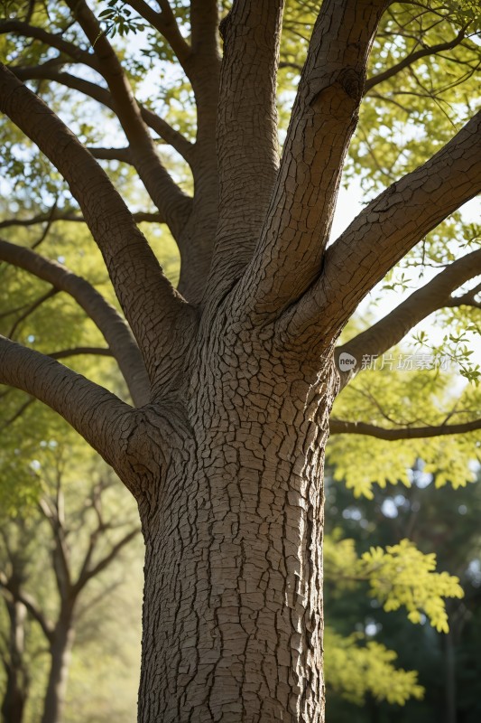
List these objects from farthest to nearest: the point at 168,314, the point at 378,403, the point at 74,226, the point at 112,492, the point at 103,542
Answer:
the point at 103,542
the point at 112,492
the point at 74,226
the point at 378,403
the point at 168,314

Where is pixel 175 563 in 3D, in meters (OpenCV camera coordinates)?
(-0.26, 0.80, 2.76)

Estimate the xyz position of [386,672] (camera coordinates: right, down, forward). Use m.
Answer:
(2.81, 5.97, 13.35)

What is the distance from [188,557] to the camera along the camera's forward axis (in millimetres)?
2721

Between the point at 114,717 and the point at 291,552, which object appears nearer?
the point at 291,552

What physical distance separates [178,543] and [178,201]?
8.17ft

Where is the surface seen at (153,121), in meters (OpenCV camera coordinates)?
(-0.67, -1.84, 5.34)

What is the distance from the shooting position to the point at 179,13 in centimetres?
591

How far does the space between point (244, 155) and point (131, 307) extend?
1019 millimetres

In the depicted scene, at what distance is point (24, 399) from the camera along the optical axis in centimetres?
870

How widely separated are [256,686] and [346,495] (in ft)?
79.4

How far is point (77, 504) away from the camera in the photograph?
17391mm

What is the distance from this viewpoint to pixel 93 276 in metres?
10.4

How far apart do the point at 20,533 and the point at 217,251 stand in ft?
51.9

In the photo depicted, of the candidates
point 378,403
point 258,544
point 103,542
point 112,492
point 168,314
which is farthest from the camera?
point 103,542

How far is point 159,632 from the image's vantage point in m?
2.70

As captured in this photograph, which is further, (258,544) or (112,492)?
(112,492)

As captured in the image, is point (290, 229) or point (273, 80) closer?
point (290, 229)

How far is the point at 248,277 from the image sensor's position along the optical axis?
9.73 ft

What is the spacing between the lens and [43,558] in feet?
63.6

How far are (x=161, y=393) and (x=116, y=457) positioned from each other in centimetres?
40

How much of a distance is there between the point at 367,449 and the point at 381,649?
8.46m

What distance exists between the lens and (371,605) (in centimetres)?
2220
